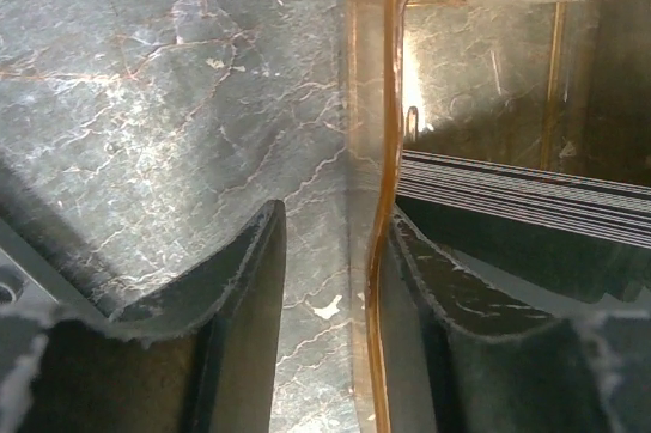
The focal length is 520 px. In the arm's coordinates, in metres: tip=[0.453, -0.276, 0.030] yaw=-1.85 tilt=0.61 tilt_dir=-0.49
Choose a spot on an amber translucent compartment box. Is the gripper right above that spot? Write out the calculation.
Amber translucent compartment box: pixel (596, 68)
Where the gripper would land: (321, 192)
Offset right in the image ≈ 0.087 m
Offset up in the image ≈ 0.038 m
Image right, in the arm's axes = (cos(yaw), sin(yaw)) = (cos(-1.85), sin(-1.85)) = (-0.276, -0.961)
Image up, in the arm's axes = (-sin(yaw), cos(yaw)) = (0.961, -0.276)
Move = offset right · image right + offset up · image up = 0.087 · (-0.276, -0.961) + 0.038 · (0.961, -0.276) = (0.013, -0.094) m
New position = tip + move = (0.453, -0.276) + (0.013, -0.094) = (0.466, -0.370) m
Length of the move = √(0.013² + (-0.094)²) = 0.095 m
Lined up (within 0.02 m)? 0.095 ≥ 0.02, so no
